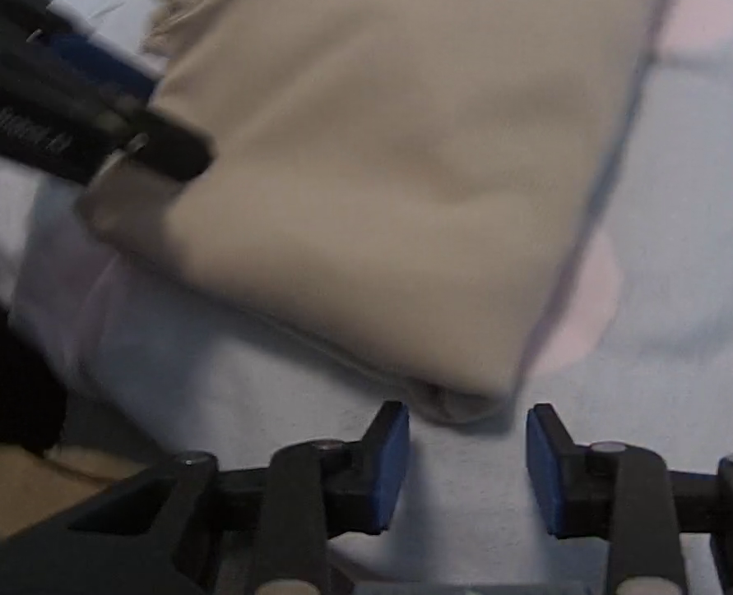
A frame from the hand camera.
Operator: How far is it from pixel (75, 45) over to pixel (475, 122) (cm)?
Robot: approximately 14.7 centimeters
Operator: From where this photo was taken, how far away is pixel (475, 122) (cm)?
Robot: approximately 17.3 centimeters
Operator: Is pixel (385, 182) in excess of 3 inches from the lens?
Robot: yes
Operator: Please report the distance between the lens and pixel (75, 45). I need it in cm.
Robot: approximately 19.4 centimeters
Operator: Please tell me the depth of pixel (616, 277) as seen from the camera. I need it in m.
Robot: approximately 0.184 meters
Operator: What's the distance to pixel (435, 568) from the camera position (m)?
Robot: approximately 0.167 meters
